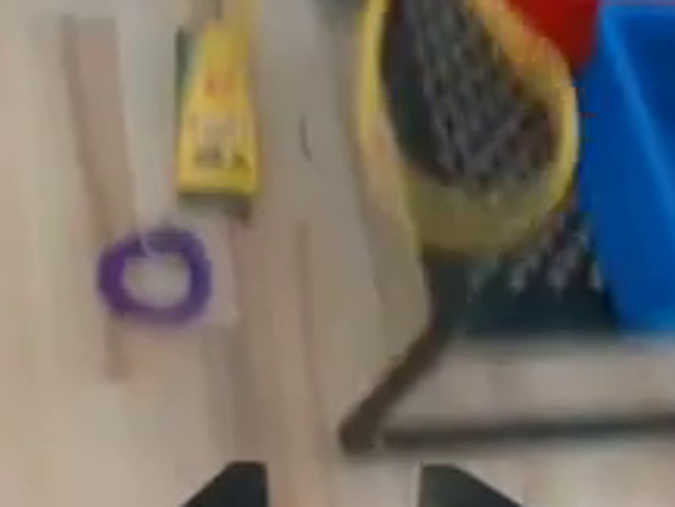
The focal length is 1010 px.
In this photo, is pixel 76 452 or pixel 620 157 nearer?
pixel 620 157

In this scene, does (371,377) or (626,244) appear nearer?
(626,244)

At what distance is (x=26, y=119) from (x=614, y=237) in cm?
28.1

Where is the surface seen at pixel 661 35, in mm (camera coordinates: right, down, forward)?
(110, -74, 360)

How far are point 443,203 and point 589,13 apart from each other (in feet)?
0.258

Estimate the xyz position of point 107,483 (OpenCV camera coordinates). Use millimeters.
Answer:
(-96, 96, 407)

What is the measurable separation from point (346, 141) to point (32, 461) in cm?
23.2

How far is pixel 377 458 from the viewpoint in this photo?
0.451m

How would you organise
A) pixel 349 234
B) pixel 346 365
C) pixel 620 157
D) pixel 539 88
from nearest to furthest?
pixel 620 157
pixel 539 88
pixel 346 365
pixel 349 234

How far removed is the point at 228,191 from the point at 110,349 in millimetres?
96

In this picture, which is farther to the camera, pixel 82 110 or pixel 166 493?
pixel 82 110

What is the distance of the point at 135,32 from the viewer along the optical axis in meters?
0.522

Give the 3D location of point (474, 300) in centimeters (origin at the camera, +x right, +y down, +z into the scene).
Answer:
(4.5, 1.6, 34.0)

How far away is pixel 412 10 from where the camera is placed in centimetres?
39.5

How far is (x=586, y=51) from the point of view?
0.358 metres

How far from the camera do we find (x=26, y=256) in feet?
1.458

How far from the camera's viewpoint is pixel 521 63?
38.8cm

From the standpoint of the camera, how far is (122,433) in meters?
0.420

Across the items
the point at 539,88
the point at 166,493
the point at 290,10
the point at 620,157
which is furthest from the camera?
the point at 290,10

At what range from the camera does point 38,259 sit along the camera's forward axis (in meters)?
0.446

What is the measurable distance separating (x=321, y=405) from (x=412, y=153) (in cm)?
14.3

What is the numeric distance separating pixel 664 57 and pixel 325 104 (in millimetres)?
208

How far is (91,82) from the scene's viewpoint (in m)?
0.499
